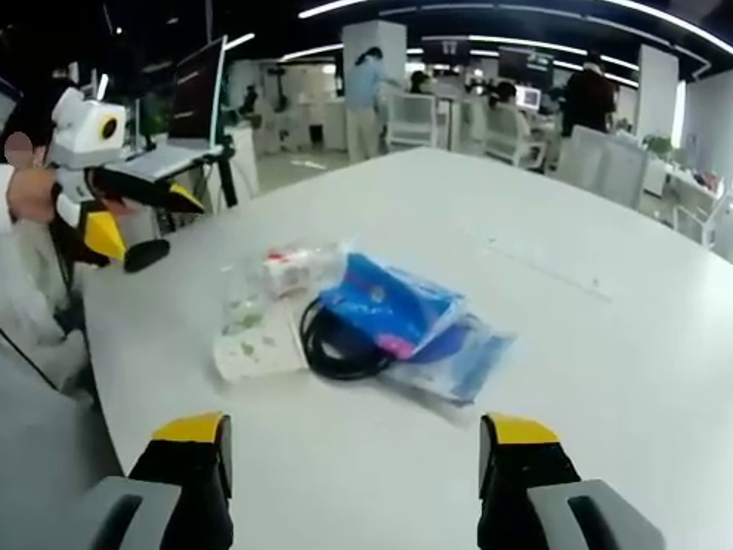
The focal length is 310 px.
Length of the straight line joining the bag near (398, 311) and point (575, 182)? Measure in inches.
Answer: About 59 inches
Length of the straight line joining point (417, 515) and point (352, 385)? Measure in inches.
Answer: About 5 inches
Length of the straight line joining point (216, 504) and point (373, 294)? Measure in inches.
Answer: About 11 inches
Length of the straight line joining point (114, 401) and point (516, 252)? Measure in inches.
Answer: About 24 inches
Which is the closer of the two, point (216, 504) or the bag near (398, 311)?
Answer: Point (216, 504)
